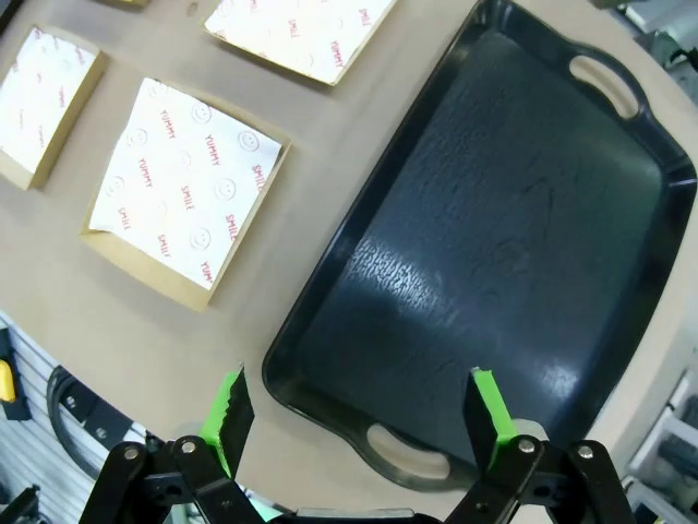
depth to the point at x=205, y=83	0.289 metres.
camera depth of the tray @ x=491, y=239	0.303 metres.
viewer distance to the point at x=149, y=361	0.302 metres.
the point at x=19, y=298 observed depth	0.292 metres.
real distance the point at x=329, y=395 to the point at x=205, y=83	0.277 metres.
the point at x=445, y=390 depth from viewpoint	0.311 metres.
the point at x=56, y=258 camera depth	0.291 metres.
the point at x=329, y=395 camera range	0.307 metres.
